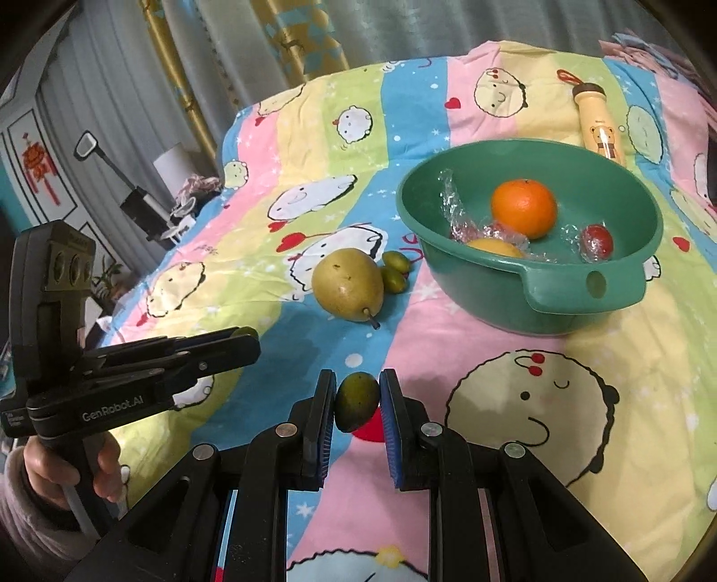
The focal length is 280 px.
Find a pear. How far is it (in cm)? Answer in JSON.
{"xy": [347, 281], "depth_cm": 19.0}
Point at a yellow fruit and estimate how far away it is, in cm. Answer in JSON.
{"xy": [491, 245], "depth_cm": 16.1}
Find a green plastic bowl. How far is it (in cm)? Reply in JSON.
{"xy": [531, 305], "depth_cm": 10.3}
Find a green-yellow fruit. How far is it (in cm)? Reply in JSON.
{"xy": [359, 392], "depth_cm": 11.0}
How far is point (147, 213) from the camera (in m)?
1.049
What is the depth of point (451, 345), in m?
0.178
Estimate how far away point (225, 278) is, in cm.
34.9
